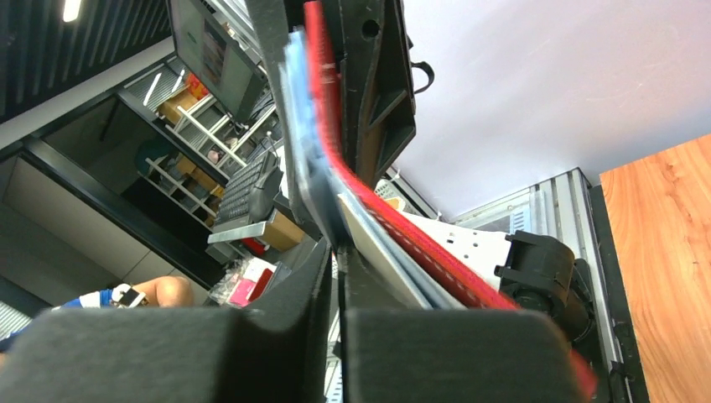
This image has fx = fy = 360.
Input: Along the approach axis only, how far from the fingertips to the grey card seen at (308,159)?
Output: Roughly 0.3 in.
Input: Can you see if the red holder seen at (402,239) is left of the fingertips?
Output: Nope.
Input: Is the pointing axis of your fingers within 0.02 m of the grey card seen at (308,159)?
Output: Nope.
